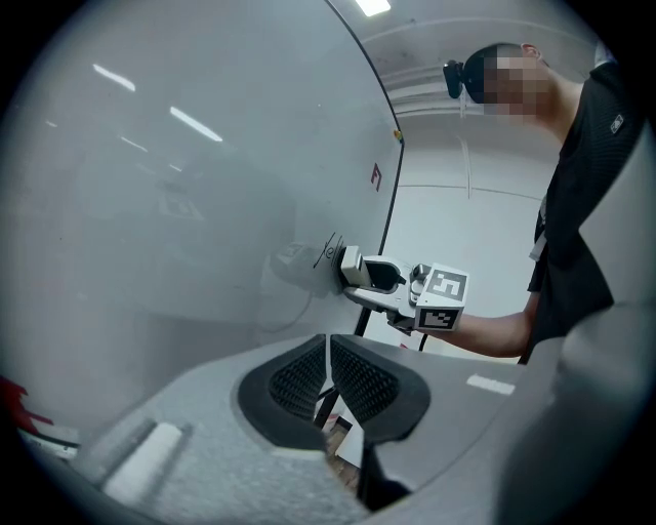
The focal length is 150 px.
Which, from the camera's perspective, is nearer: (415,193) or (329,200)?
(329,200)

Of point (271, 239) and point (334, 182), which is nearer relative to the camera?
point (271, 239)

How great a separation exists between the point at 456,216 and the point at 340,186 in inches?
49.81

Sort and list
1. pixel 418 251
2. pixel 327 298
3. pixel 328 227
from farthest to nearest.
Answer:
pixel 418 251
pixel 327 298
pixel 328 227

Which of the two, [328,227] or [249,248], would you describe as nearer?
[249,248]

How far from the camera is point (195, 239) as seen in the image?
11.2cm

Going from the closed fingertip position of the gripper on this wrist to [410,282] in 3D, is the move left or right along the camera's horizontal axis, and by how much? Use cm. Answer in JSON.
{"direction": "right", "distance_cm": 13.1}

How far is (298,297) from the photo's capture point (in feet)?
0.719

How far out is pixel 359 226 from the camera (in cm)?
32.1

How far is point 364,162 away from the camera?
0.983ft

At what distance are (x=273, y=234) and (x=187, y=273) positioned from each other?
0.320ft

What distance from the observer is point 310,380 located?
0.263 ft

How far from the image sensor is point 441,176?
1135 mm

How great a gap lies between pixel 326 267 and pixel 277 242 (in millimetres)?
102

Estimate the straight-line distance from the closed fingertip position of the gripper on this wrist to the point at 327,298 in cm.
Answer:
16.4

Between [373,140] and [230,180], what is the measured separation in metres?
0.358

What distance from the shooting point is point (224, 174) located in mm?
120

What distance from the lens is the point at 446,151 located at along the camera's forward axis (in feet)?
3.734

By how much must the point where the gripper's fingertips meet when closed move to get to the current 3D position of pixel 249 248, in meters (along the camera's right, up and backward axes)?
(-0.092, 0.066, -0.044)

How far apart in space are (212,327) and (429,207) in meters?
1.506

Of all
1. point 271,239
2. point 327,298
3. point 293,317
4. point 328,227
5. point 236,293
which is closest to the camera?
point 236,293

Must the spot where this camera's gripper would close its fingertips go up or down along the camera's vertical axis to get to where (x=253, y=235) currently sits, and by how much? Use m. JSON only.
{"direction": "up", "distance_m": 0.080}

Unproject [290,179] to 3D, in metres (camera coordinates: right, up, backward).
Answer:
(-0.047, 0.100, -0.176)

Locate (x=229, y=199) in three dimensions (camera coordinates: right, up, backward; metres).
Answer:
(-0.096, 0.059, -0.129)

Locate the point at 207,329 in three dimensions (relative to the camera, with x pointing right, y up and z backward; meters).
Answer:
(-0.124, -0.071, -0.127)

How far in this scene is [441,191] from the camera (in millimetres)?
1114

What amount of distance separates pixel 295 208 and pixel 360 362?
17.8 cm
